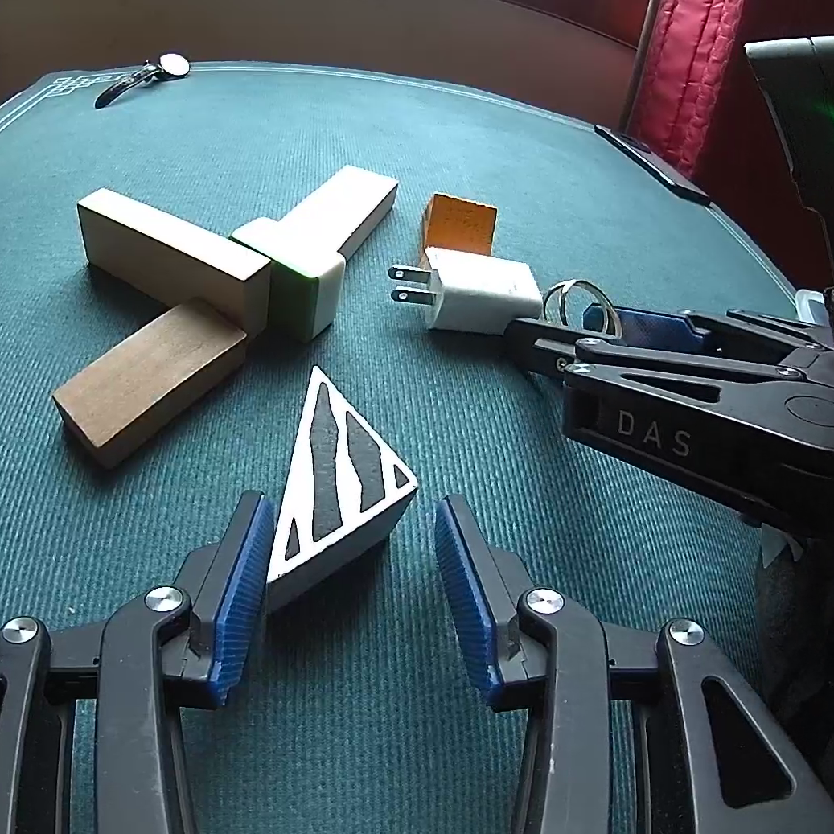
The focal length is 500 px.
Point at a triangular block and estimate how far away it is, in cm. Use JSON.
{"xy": [342, 483], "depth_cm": 10.7}
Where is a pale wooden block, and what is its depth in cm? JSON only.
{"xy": [173, 258], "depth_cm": 15.7}
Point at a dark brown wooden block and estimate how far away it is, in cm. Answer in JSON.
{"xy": [149, 383], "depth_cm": 13.5}
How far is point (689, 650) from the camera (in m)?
0.057
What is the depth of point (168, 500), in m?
0.126
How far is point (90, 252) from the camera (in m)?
0.183
